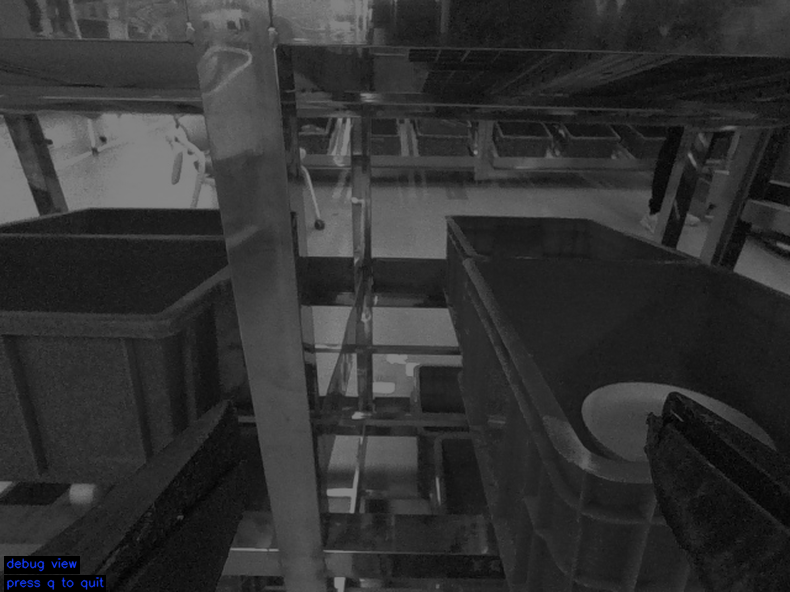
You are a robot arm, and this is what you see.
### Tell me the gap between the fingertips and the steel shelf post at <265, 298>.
21.5 centimeters

